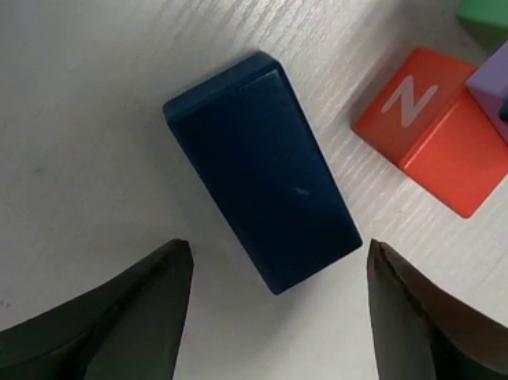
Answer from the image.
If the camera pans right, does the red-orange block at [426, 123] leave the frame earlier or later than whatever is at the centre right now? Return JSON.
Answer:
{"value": "later"}
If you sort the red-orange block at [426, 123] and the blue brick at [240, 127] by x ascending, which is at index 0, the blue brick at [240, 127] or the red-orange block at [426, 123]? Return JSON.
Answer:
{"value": "the blue brick"}
